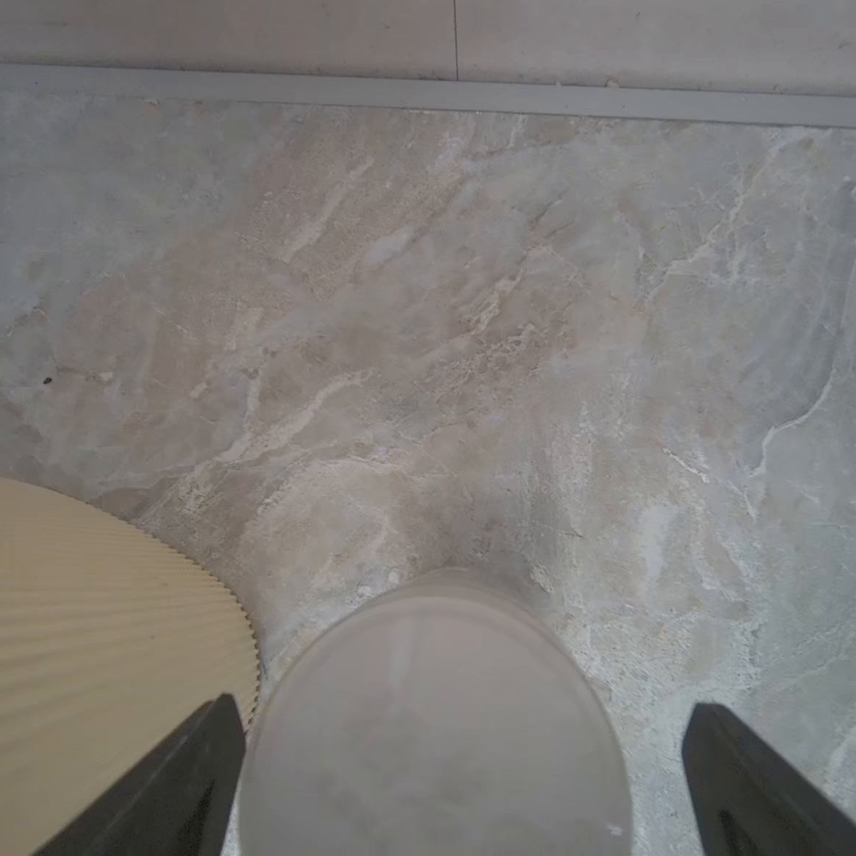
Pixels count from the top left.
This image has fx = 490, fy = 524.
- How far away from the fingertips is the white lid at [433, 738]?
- 14 millimetres
